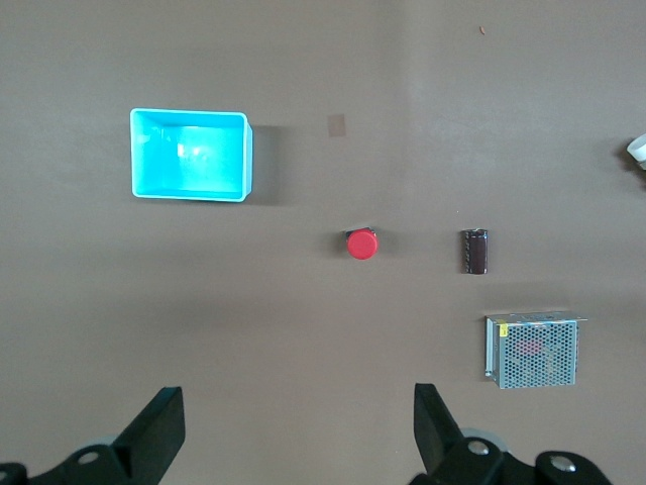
- The gripper needs to line up with the red button; what side-to-side move does that take, in millimetres? Number only. Use signs: + is right.
= 56
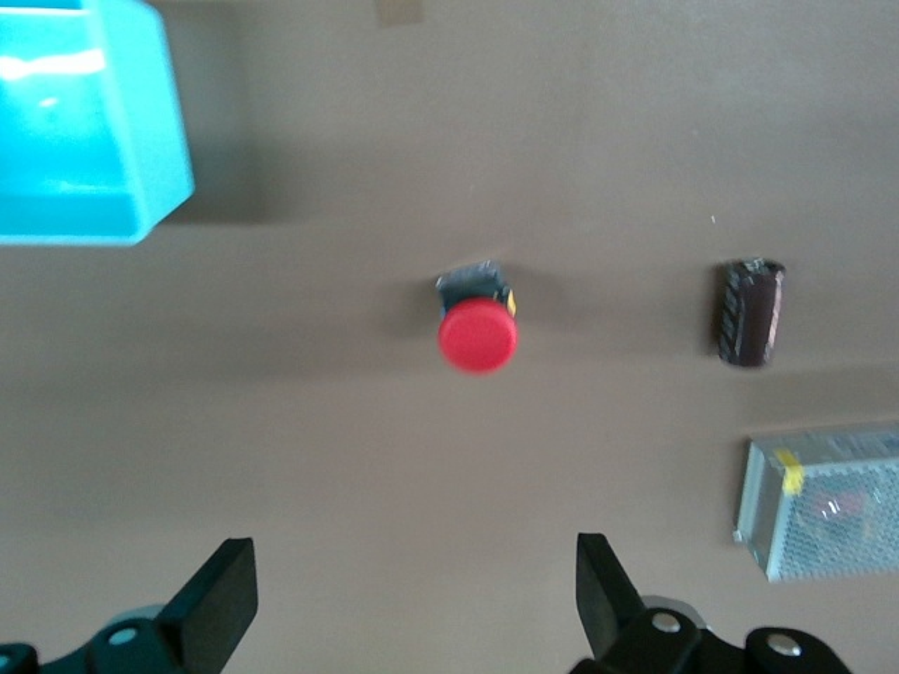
- The gripper needs to line up with the red cap at x=476, y=334; what side-to-side move does that take, in millimetres? Number only. Count right as positive.
= 21
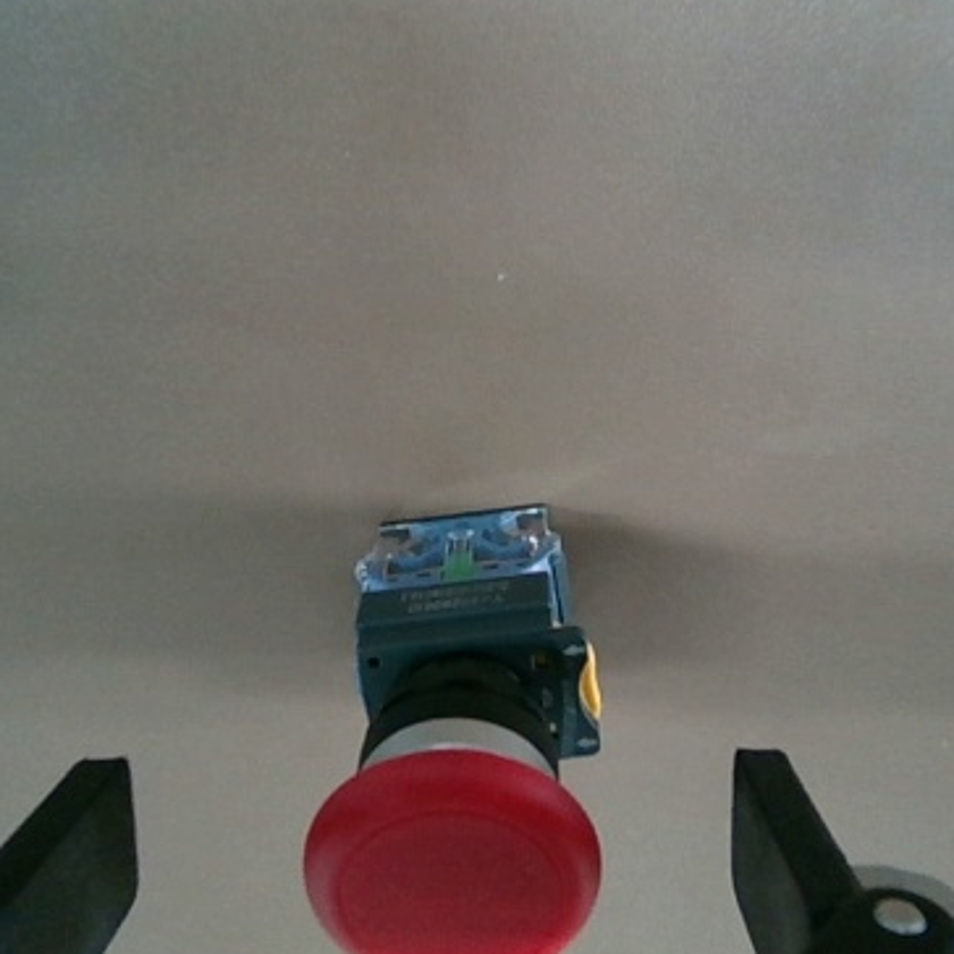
- The gripper needs to line up with the red button at x=452, y=868; what side-to-side move does that take, in millimetres? Number only. Positive means right.
= 4
